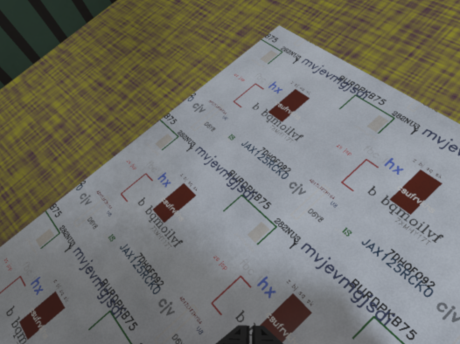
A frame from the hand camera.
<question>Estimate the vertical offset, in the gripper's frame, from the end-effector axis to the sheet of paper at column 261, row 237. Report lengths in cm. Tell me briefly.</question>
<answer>2.8 centimetres up in the tool frame.</answer>
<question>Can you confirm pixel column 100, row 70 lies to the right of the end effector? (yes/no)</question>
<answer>no</answer>
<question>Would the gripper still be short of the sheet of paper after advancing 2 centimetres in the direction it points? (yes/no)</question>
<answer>yes</answer>
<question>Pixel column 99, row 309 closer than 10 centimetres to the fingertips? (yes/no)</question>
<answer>yes</answer>
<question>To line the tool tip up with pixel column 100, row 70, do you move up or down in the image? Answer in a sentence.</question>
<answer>Go up.</answer>
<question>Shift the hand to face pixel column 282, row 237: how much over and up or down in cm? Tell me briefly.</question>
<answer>About 1.5 centimetres to the right and 2.9 centimetres up.</answer>
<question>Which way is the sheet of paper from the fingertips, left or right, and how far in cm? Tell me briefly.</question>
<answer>About 0.4 centimetres to the right.</answer>
